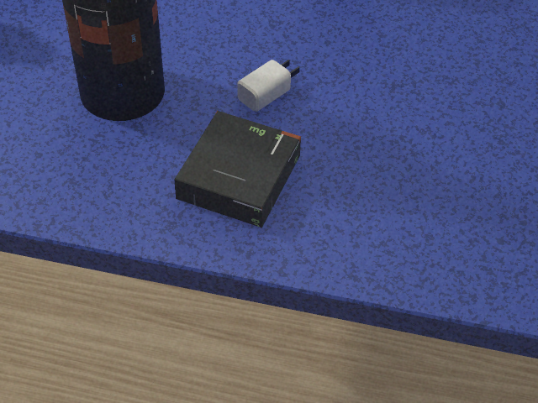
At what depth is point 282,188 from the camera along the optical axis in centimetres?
80.2

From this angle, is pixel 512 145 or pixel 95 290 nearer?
pixel 512 145

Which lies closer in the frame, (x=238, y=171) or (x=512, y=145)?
(x=238, y=171)

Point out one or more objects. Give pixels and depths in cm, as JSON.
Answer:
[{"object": "charger", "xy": [265, 84], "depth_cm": 84.8}]

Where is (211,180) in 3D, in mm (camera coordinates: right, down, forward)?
(-46, -16, 775)

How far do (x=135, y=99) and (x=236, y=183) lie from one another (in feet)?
0.43

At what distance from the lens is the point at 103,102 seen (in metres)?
0.84

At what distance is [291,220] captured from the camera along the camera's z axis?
2.575ft

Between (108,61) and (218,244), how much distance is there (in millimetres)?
177

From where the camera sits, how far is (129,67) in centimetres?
80.6

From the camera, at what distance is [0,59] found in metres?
0.90

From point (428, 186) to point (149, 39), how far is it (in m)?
0.26

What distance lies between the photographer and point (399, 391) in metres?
1.53

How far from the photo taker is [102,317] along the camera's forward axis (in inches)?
63.36

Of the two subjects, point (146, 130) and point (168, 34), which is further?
point (168, 34)

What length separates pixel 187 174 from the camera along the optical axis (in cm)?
78.0

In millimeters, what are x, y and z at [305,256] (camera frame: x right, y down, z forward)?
(29, 43, 762)

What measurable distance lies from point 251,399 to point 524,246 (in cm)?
82.8
